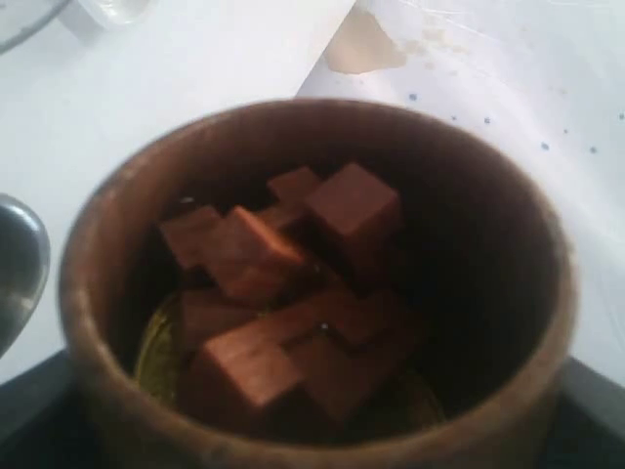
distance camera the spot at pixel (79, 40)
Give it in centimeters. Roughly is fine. About 30 cm
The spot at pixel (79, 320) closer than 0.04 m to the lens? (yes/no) No
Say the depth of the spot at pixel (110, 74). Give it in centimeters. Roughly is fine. About 34 cm
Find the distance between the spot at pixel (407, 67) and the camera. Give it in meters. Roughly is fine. About 0.76 m
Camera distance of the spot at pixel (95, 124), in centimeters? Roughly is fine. About 35 cm
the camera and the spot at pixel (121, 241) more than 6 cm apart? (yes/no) Yes
